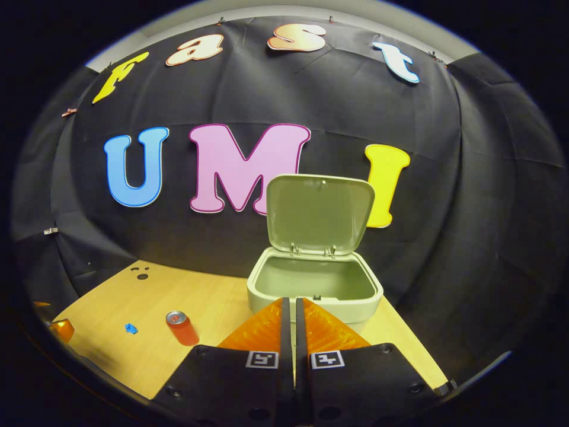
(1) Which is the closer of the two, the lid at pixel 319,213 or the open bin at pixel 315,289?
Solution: lid
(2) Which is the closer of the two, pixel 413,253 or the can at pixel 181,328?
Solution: can at pixel 181,328
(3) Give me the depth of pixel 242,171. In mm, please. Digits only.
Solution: 512
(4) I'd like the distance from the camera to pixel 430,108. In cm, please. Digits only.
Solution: 41.3
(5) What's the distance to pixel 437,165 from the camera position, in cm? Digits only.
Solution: 48.0
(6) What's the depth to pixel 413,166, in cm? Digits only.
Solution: 49.0
